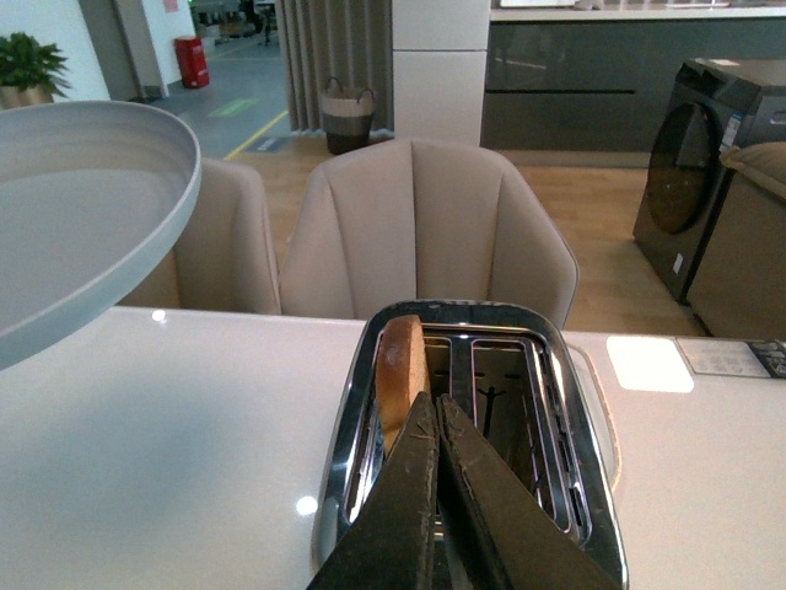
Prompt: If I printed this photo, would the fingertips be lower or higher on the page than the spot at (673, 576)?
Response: higher

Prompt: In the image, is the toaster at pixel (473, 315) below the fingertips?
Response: no

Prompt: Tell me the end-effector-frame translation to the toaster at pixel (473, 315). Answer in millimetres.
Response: right: 54, down: 130 and forward: 247

